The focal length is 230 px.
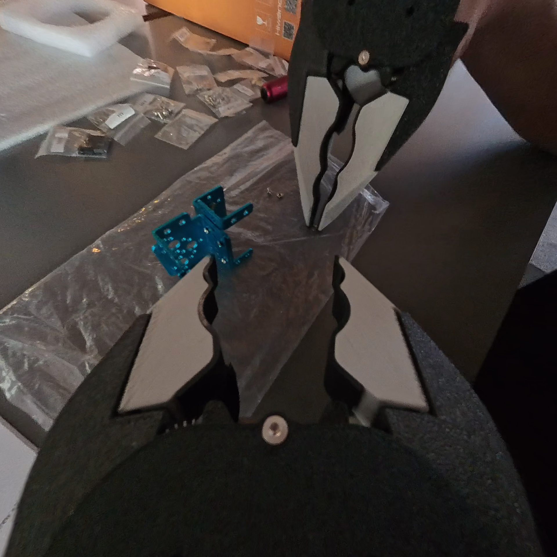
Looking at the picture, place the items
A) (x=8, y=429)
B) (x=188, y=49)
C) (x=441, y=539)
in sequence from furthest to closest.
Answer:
(x=188, y=49) > (x=8, y=429) > (x=441, y=539)

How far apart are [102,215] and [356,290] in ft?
0.70

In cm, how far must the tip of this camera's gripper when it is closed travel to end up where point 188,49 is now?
36.4

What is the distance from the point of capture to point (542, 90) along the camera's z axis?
0.705 ft

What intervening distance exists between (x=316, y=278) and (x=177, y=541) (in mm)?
167

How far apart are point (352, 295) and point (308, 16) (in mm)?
163

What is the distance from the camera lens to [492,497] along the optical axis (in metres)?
0.04

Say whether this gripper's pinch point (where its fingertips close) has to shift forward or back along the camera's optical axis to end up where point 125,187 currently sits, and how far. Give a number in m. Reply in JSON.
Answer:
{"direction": "forward", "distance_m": 0.059}

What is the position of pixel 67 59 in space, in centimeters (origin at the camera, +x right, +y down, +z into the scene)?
(-25.1, -26.0, 27.7)

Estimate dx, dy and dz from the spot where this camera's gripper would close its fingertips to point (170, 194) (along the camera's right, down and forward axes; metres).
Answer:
(-0.099, -0.062, 0.060)

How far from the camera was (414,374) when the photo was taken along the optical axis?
0.07m

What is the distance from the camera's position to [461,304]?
0.20 metres

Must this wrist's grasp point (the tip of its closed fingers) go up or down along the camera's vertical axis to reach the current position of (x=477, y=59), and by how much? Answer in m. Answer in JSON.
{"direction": "up", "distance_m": 0.177}

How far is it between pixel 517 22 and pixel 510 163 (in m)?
0.16

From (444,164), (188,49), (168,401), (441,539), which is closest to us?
(441,539)

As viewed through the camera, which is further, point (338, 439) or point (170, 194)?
point (170, 194)

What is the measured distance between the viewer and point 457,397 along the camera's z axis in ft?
0.20

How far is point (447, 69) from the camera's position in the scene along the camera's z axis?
124 millimetres

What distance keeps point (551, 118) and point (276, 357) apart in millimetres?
356

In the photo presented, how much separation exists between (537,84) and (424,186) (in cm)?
11.6

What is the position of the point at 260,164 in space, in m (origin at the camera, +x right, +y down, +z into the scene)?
(-0.019, -0.118, 0.241)

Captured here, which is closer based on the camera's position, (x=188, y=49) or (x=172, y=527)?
(x=172, y=527)

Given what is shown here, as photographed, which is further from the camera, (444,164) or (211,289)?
(444,164)

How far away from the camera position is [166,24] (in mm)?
344

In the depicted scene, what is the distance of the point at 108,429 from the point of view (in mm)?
55

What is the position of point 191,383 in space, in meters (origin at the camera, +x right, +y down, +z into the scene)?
(-0.024, 0.029, 0.065)

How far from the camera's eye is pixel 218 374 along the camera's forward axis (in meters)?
0.07
